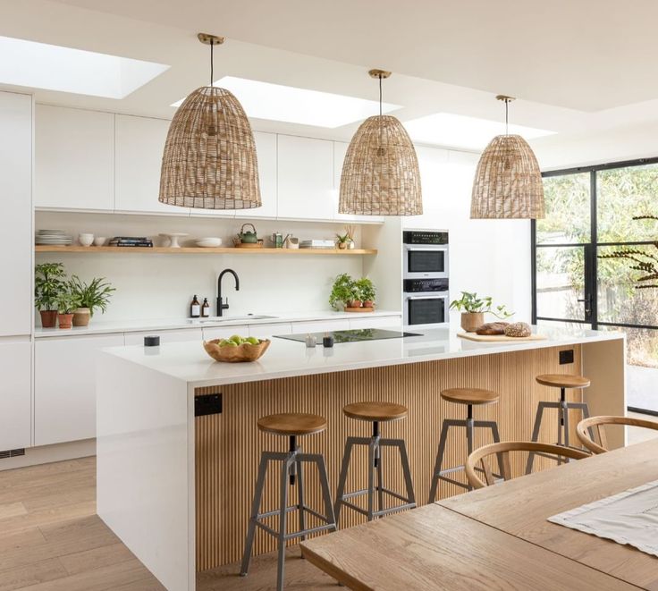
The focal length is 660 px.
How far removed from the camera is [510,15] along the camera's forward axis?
2.73 m

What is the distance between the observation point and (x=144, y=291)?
5.64 m

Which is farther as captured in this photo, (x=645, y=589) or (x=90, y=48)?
(x=90, y=48)

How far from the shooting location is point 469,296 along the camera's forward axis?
14.4ft

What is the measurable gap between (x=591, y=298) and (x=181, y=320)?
13.1 ft

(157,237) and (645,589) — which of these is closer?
(645,589)

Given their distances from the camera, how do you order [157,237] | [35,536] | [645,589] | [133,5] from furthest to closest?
[157,237]
[35,536]
[133,5]
[645,589]

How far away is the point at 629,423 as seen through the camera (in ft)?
9.01

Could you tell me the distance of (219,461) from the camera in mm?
3082

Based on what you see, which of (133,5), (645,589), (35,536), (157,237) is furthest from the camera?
(157,237)

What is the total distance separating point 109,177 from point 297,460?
10.2 feet

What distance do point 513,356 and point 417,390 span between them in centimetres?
86

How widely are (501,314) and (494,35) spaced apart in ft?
13.7

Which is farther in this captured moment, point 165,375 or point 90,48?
point 90,48

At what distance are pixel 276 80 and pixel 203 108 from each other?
4.90ft

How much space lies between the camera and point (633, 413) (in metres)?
6.27

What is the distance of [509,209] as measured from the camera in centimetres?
403

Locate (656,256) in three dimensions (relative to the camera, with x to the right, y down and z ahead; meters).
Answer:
(2.86, -0.34, 5.81)

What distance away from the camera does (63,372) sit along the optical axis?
15.3 ft

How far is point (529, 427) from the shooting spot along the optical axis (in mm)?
4383

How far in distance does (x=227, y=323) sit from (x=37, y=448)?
163 centimetres

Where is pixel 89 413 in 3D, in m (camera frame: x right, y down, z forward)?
(-1.73, 0.85, 4.80)

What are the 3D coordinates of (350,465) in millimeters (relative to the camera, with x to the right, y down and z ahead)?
(117, 909, 3557)
